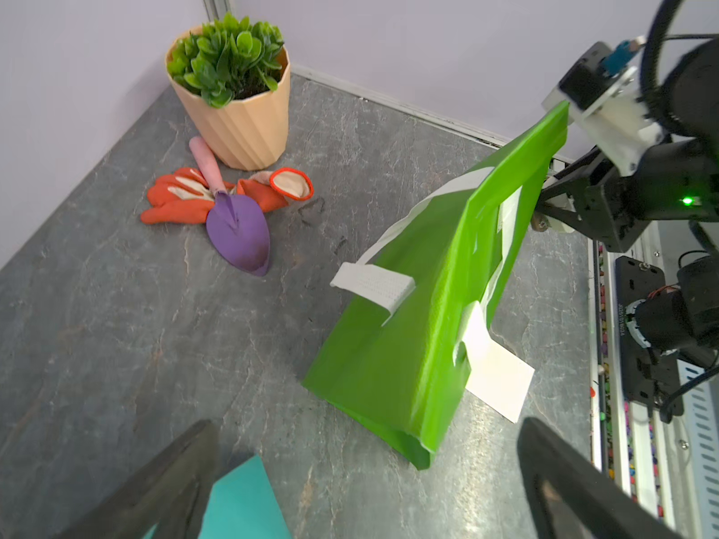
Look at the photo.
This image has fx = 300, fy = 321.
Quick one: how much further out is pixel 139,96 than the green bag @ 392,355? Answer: approximately 28.4 centimeters
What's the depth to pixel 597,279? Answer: approximately 44.1 centimeters
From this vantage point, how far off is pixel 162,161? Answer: approximately 42.7 centimeters
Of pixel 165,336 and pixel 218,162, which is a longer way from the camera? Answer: pixel 218,162
